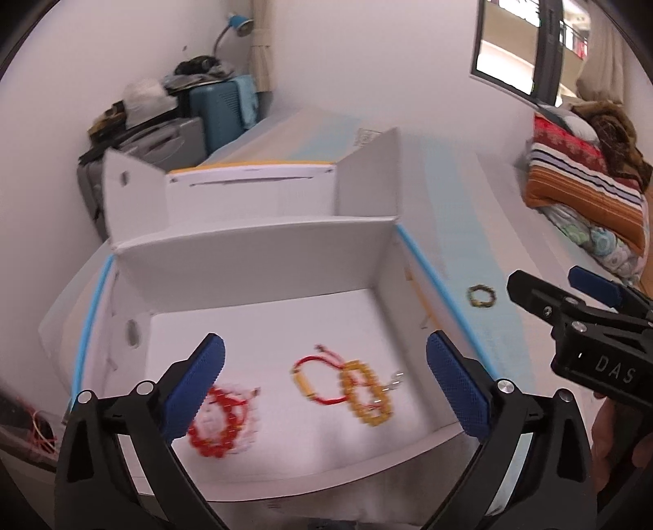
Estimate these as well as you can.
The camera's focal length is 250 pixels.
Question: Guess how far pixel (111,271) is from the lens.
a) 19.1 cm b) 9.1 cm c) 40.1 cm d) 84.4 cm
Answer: a)

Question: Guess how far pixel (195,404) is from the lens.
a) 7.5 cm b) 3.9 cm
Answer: a)

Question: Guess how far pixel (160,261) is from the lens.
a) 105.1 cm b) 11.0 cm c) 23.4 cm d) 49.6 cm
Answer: c)

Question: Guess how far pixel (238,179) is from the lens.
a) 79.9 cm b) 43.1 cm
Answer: b)

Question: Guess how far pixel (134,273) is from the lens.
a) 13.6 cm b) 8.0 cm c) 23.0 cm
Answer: c)

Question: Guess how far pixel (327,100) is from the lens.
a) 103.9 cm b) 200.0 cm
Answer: a)

